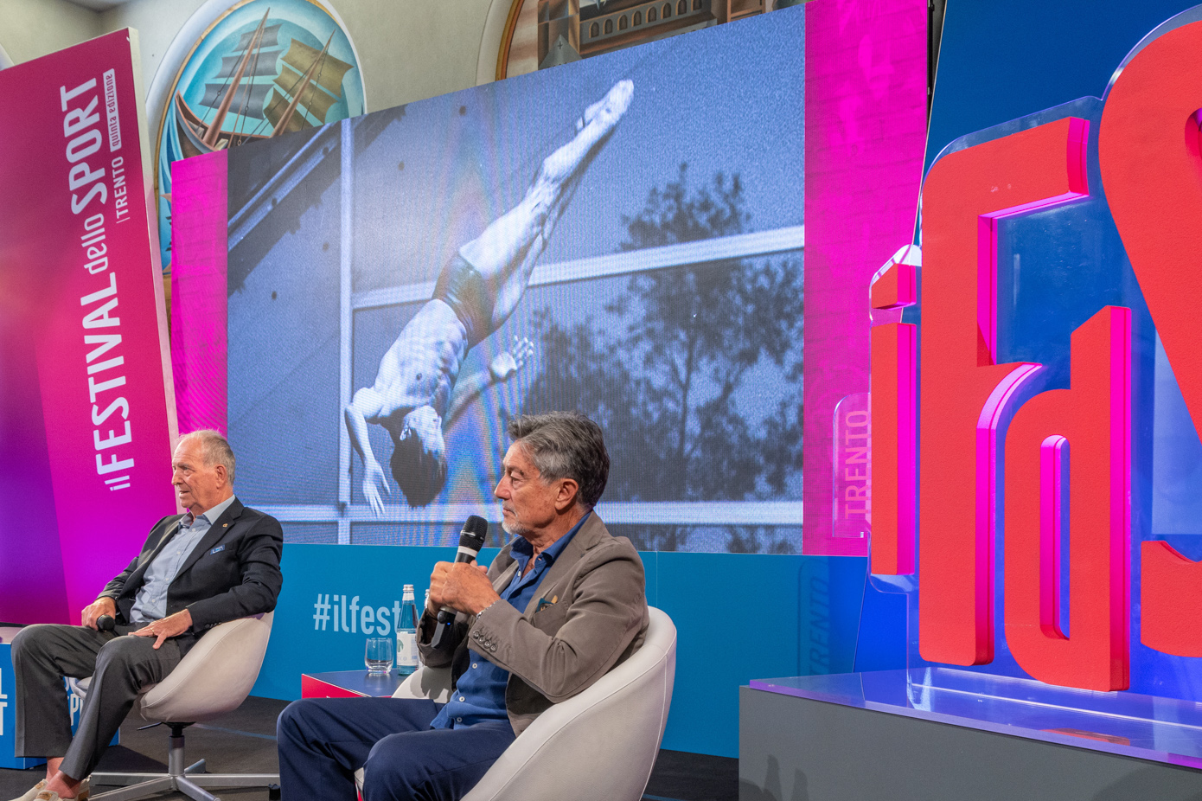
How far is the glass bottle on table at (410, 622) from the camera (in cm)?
394.9
